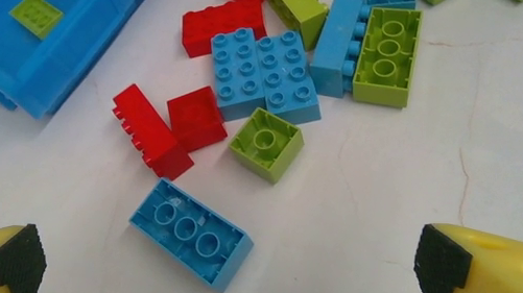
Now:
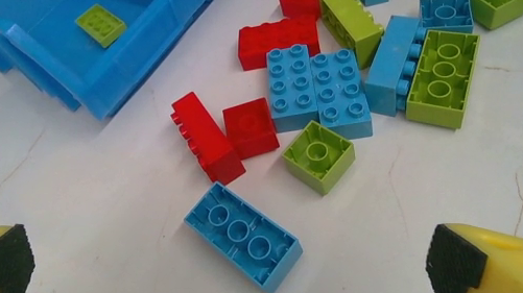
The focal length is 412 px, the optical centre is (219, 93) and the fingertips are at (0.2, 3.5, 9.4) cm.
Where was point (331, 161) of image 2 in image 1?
[280, 148]
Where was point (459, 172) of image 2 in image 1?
[406, 151]
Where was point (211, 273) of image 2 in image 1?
[160, 274]
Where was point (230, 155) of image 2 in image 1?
[176, 149]
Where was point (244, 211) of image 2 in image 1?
[192, 207]
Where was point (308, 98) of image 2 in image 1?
[254, 84]
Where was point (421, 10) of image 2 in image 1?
out of view
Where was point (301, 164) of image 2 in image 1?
[248, 153]
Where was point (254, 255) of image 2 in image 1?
[202, 253]
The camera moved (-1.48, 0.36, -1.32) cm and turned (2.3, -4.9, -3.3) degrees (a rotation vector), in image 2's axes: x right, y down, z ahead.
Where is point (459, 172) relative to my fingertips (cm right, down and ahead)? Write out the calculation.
In image 1: (406, 151)
Lens distortion: small, but the parallax is too slight for a reliable depth
Estimated depth ≈ 23.7 cm
Right of the camera ≈ 14.0 cm
Down from the camera ≈ 4.6 cm
Offset = (right, down, depth) - fingertips = (14.0, 4.6, 23.7) - (0.2, 3.5, 9.4) = (13.8, 1.1, 14.3) cm
Would closing now pinch that exact spot? no
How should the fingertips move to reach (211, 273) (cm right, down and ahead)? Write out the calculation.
In image 1: (160, 274)
Lens distortion: small
Corrected for the turn = (160, 274) rotated by (-2.3, 4.9, 3.3) degrees = (184, 289)
Shift in x = 184 - 211 = -27 px
Pixels from centre = 184 - 219 = -35 px
Depth = (focal length × move right - pixels from centre × move ahead) / shift = (412 × (-1.48) - (-35) × (-1.32)) / (-27) = (-609.76 - 46.2) / (-27) = -655.96 / (-27) = 24.3 cm
Right of the camera = (x - centre x) × depth / focal length = (211 - 219) × 24.3 / 412 = -0.5 cm
Down from the camera = (y - centre y) × depth / focal length = (273 - 93) × 24.3 / 412 = 10.6 cm
Offset = (right, down, depth) - fingertips = (-0.5, 10.6, 24.3) - (0.2, 3.5, 9.4) = (-0.7, 7.1, 14.9) cm
Would closing now pinch that exact spot? no
